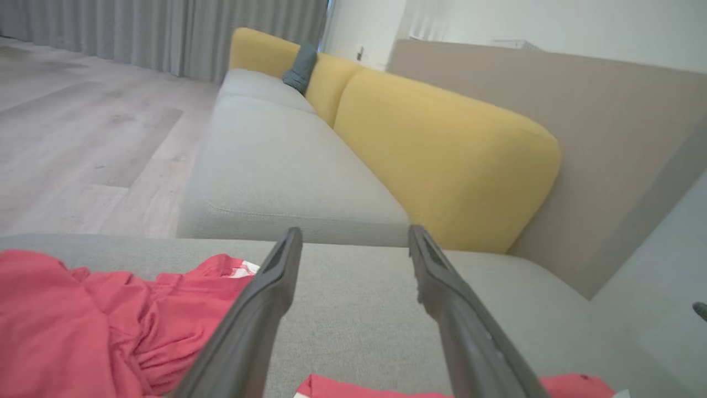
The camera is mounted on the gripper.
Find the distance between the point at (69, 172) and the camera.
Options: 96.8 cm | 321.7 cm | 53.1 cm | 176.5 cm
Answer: 96.8 cm
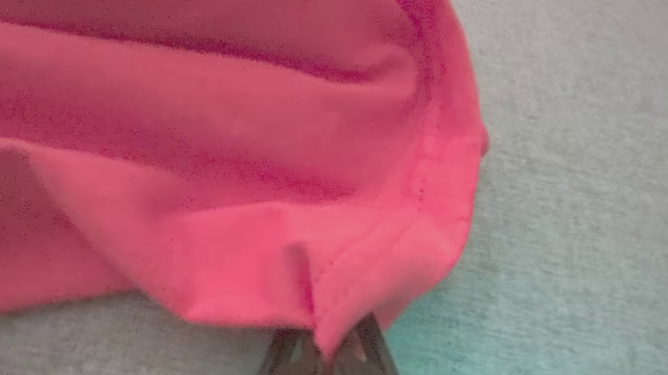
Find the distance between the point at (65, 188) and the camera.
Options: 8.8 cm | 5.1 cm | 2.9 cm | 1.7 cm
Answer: 8.8 cm
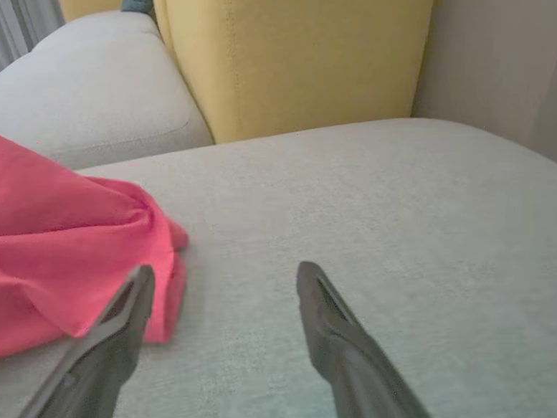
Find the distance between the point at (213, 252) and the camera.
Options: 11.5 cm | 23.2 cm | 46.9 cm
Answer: 23.2 cm
